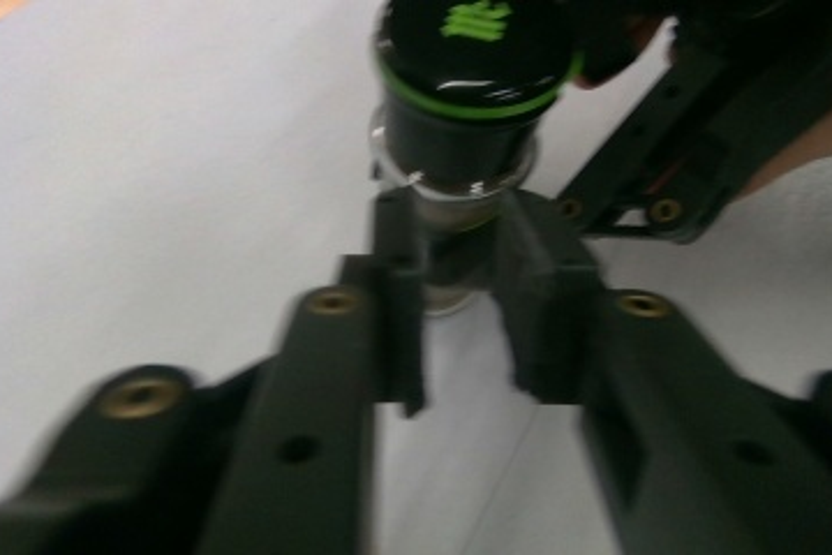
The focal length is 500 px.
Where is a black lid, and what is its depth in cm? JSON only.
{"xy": [472, 56], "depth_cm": 9.5}
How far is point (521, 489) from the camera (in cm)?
16.2
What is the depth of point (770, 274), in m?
0.208
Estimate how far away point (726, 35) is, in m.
0.102
